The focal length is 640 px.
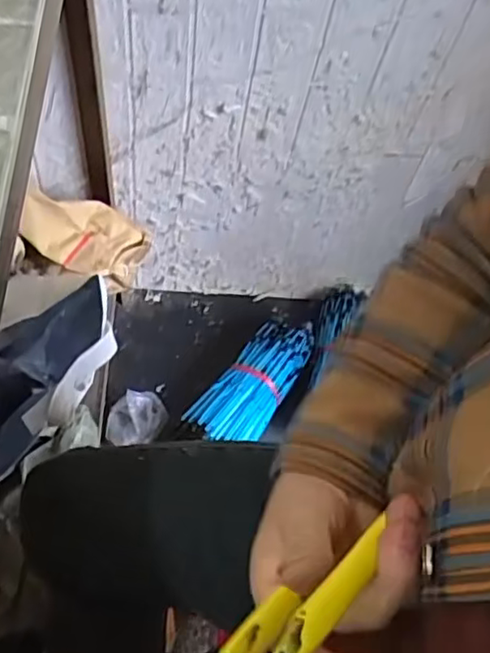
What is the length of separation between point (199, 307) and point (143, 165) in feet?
1.151

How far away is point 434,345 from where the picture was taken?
36.8cm

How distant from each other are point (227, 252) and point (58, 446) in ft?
1.524

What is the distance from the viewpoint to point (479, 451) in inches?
9.86

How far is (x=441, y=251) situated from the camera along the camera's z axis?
14.93 inches

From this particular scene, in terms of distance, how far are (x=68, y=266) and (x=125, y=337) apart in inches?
11.00

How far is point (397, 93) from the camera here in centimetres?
87.1

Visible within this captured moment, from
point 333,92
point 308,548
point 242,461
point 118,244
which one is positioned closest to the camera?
point 308,548

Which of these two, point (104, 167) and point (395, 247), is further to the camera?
point (395, 247)

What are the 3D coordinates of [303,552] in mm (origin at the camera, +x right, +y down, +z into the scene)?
(25, 98, 273)

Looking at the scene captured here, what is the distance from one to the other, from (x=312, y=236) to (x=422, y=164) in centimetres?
21.6

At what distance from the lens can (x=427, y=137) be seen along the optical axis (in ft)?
3.065

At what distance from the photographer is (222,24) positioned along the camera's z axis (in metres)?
0.793

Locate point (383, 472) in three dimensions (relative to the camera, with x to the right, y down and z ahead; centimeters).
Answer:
(7.2, 7.9, 34.6)

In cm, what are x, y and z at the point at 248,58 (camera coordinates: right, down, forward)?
(0.0, -32.5, 83.1)

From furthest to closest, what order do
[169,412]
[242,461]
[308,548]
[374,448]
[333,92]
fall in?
[169,412]
[333,92]
[242,461]
[374,448]
[308,548]

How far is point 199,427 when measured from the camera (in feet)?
3.297

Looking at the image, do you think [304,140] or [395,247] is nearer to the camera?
[304,140]

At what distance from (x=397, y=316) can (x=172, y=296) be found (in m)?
0.915

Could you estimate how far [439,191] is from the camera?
1.031 m

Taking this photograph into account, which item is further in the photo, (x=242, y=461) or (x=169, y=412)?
(x=169, y=412)

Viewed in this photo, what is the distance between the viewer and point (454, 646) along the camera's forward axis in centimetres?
24.3

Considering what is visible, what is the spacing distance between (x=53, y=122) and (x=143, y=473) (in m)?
0.604
